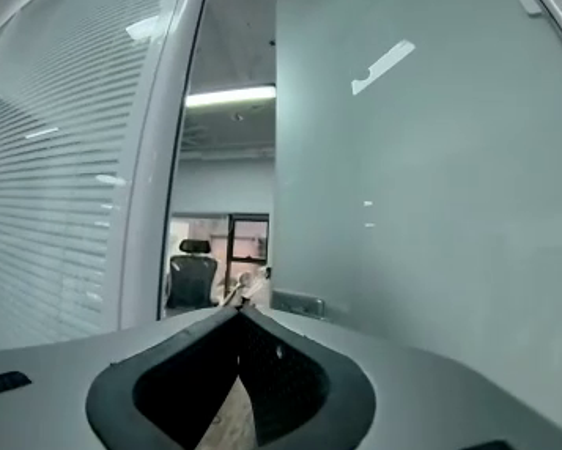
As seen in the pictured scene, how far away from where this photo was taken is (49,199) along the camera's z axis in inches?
12.53

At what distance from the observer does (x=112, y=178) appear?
30.3 centimetres

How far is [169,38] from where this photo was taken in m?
0.316

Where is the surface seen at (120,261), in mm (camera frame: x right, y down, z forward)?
(-219, 58, 283)

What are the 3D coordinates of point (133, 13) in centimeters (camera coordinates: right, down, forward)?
(-32.2, -48.7, 34.7)

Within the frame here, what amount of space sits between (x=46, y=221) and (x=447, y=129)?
701mm

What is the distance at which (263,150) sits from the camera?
3.172 metres

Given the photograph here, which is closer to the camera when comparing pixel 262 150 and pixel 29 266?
pixel 29 266

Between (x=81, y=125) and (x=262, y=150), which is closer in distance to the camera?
(x=81, y=125)

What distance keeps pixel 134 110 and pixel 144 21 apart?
0.833 feet

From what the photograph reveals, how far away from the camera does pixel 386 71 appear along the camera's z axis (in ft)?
1.111

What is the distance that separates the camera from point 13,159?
34.2 centimetres

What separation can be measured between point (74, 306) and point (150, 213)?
0.217m

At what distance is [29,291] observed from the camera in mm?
305

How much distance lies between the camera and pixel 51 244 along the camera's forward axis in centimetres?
30.8

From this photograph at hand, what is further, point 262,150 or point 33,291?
point 262,150

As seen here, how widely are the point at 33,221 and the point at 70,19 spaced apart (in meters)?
0.646

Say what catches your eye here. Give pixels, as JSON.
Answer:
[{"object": "office chair", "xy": [191, 266]}]
